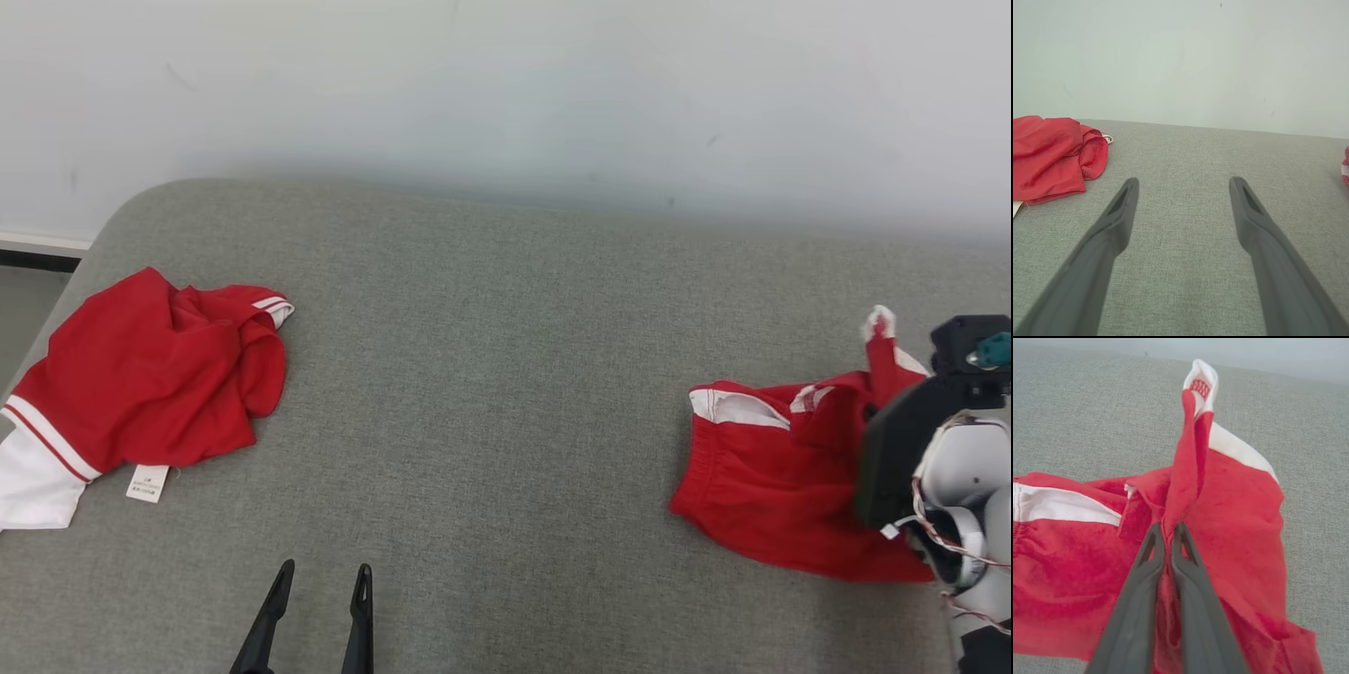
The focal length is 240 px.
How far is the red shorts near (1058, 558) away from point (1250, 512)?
5.3 inches
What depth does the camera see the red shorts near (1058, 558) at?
6.0 inches
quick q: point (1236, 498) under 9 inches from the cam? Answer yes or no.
yes
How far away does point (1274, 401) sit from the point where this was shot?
10.9 inches
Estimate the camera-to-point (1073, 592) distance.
5.8 inches
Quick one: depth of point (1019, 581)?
5.6 inches
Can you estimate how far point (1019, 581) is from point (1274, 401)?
11.6 inches
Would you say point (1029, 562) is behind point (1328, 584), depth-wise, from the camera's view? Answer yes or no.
no
